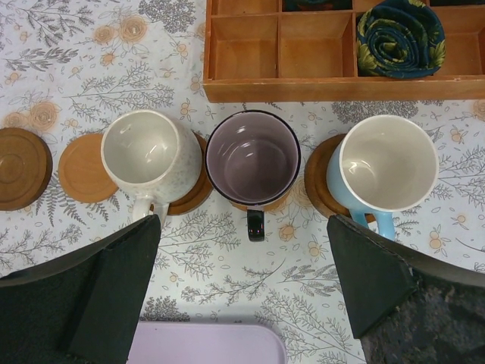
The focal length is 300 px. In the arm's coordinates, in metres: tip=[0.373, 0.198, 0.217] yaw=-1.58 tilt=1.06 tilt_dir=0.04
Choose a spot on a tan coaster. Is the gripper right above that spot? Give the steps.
Tan coaster: pixel (85, 180)
Spot straight below the gripper: (257, 230)
Gap right in the image ≈ -0.220 m
Gap up in the image ≈ 0.066 m
Image right, in the arm's axes = (cos(yaw), sin(yaw)) = (cos(-1.58), sin(-1.58)) = (-0.009, -1.000)
Image up, in the arm's axes = (-sin(yaw), cos(yaw)) = (1.000, -0.009)
Move = gap right * image right + gap up * image up = -0.220 * (-0.009, -1.000) + 0.066 * (1.000, -0.009) = (0.068, 0.219) m
New position = tip + move = (0.373, 0.198) + (0.068, 0.219) = (0.441, 0.417) m
Length of the move = sqrt(0.068^2 + 0.219^2) = 0.229 m
Lined up (within 0.02 m)? 0.229 >= 0.02, so no
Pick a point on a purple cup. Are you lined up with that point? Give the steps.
Purple cup: pixel (253, 155)
Spot straight below the gripper: (257, 230)
Gap right in the image ≈ -0.007 m
Gap up in the image ≈ 0.091 m
Image right, in the arm's axes = (cos(yaw), sin(yaw)) = (cos(-1.58), sin(-1.58)) = (-0.009, -1.000)
Image up, in the arm's axes = (-sin(yaw), cos(yaw)) = (1.000, -0.009)
Move = gap right * image right + gap up * image up = -0.007 * (-0.009, -1.000) + 0.091 * (1.000, -0.009) = (0.091, 0.006) m
New position = tip + move = (0.373, 0.198) + (0.091, 0.006) = (0.464, 0.204) m
Length of the move = sqrt(0.091^2 + 0.006^2) = 0.091 m
Lined up (within 0.02 m)? 0.091 >= 0.02, so no
